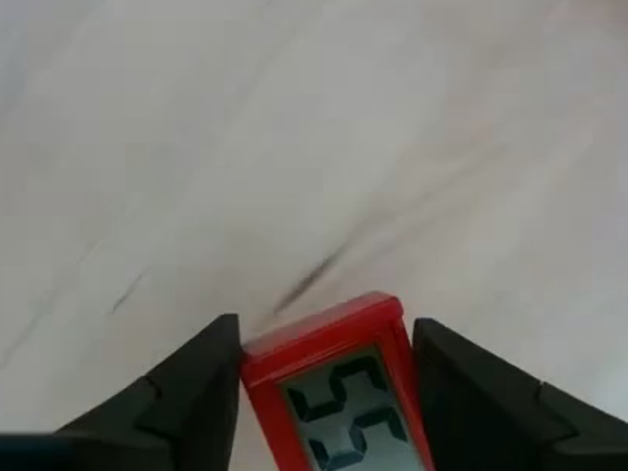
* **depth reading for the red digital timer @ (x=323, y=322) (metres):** 0.100
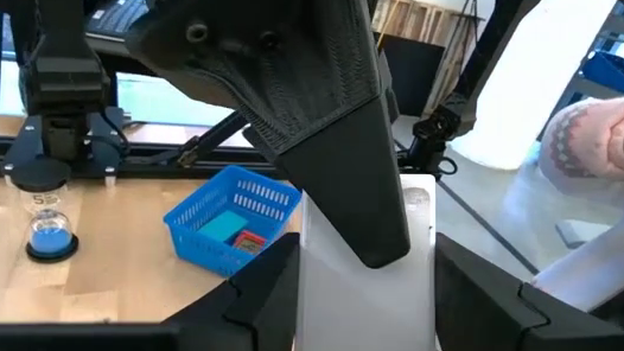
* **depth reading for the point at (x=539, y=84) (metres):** 2.536
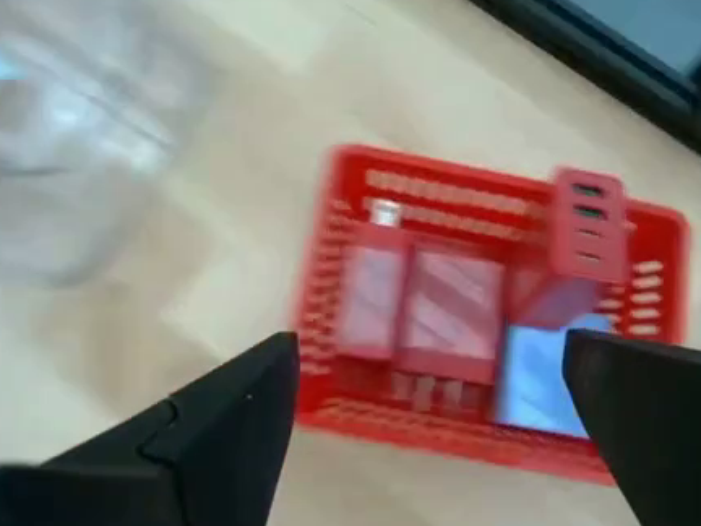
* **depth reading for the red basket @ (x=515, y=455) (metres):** 0.194
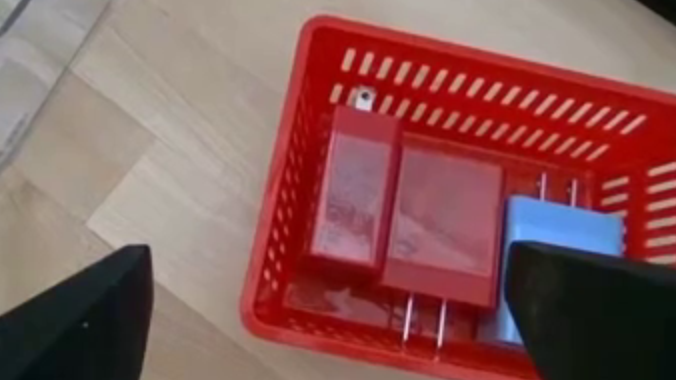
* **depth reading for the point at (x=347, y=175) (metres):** 0.228
